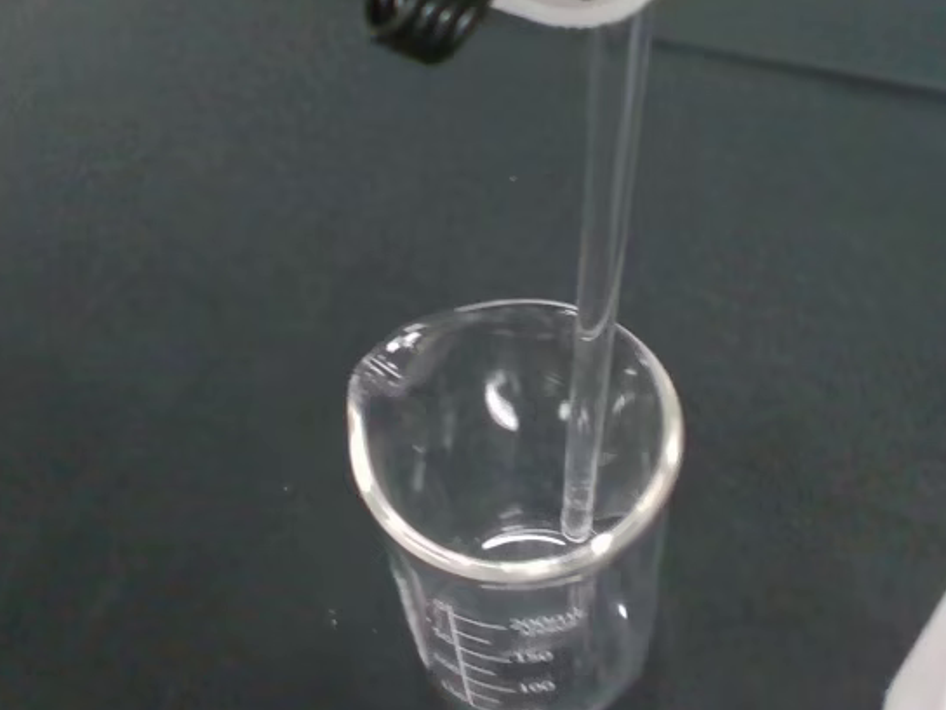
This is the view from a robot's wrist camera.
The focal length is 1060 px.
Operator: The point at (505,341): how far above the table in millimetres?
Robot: Its height is 88 millimeters.
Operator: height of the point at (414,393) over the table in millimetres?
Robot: Its height is 84 millimeters.
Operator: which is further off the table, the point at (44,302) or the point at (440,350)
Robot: It's the point at (440,350).
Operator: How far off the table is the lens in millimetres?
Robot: It's 277 millimeters up.
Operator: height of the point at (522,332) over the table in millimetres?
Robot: Its height is 90 millimeters.
